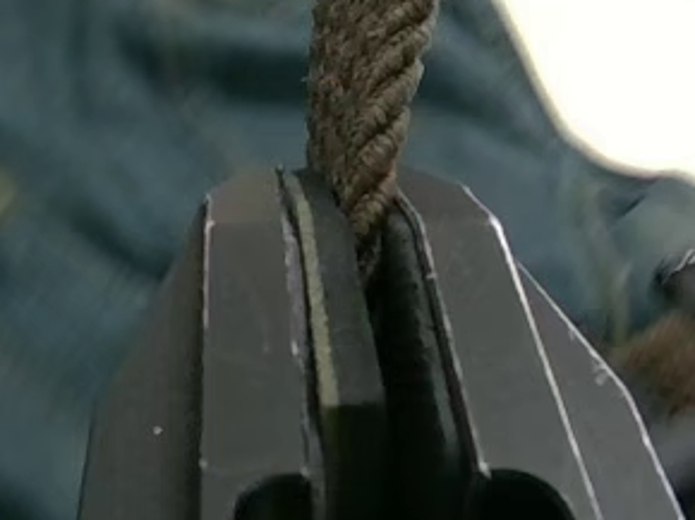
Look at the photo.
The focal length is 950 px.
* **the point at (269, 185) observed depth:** 8.0 cm
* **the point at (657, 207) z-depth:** 34.9 cm
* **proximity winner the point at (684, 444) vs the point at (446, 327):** the point at (446, 327)
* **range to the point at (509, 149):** 36.5 cm
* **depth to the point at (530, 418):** 6.3 cm
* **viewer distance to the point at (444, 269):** 7.1 cm
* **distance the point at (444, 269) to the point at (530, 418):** 1.3 cm
